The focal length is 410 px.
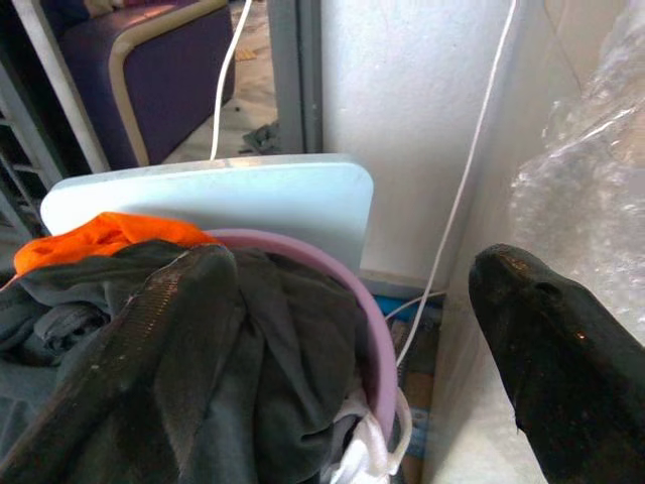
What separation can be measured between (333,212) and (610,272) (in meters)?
0.28

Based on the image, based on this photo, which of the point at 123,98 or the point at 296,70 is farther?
the point at 123,98

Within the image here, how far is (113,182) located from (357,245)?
0.879 ft

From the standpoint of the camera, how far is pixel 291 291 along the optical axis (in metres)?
0.31

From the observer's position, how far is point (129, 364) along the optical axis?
0.06 metres

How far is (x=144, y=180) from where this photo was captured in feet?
1.38

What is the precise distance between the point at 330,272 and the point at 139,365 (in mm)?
313

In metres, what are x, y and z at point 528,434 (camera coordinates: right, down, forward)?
(0.039, 0.037, 0.079)

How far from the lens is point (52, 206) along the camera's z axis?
17.16 inches

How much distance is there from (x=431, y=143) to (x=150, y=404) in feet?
2.55

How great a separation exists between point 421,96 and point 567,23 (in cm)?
39.6

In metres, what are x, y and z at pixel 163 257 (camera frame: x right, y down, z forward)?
(-0.133, 0.014, 0.337)

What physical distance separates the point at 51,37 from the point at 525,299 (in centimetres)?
108.5

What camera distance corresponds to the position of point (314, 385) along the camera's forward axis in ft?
0.81

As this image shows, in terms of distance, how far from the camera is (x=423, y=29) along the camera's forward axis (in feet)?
2.13

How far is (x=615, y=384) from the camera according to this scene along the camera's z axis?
5.8 centimetres

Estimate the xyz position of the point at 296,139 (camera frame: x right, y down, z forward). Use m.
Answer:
(-0.054, -0.187, 0.757)

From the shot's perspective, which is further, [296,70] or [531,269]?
[296,70]

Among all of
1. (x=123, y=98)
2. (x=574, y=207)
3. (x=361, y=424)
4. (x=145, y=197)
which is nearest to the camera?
(x=574, y=207)

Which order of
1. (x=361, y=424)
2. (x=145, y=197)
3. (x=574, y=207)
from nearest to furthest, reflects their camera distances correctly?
1. (x=574, y=207)
2. (x=361, y=424)
3. (x=145, y=197)

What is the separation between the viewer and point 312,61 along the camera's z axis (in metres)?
0.67

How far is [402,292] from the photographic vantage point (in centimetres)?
105.3

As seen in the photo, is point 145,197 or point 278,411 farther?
point 145,197
